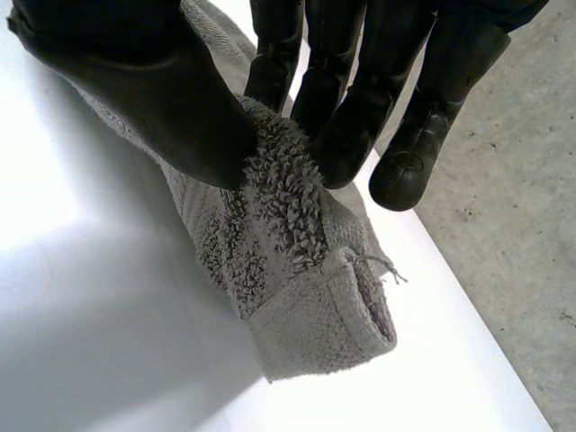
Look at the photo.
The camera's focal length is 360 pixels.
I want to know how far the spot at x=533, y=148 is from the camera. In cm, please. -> Roughly 54.9 centimeters.
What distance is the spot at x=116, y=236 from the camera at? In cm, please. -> Roughly 19.2 centimeters.
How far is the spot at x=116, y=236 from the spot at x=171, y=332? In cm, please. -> Roughly 6.0 centimeters.
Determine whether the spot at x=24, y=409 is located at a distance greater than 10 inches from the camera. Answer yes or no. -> No.
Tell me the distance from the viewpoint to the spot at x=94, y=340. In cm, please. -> Roughly 15.6 centimeters.
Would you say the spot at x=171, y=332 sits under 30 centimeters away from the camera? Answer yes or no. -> Yes.
